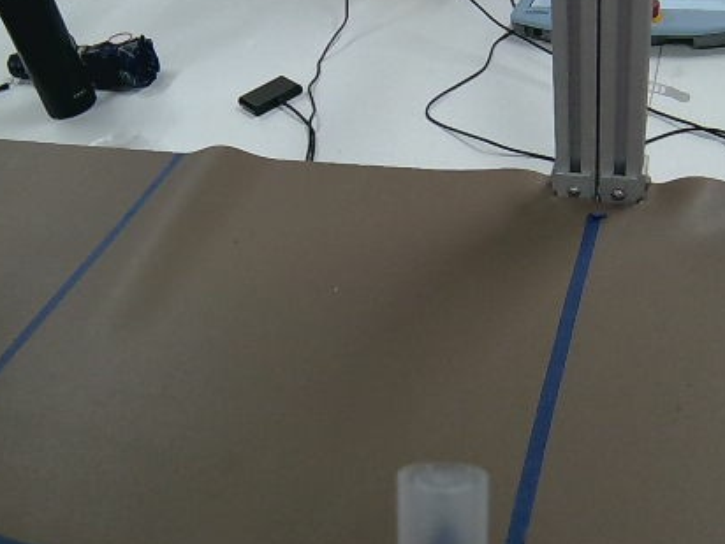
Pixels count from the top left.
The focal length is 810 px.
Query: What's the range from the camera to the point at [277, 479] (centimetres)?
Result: 47 cm
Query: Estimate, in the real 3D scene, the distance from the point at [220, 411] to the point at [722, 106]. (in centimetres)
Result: 63 cm
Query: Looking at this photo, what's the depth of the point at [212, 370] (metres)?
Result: 0.56 m
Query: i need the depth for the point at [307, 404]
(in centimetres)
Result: 51 cm
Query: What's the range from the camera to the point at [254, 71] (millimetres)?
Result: 1161 mm
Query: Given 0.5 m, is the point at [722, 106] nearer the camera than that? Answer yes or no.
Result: no
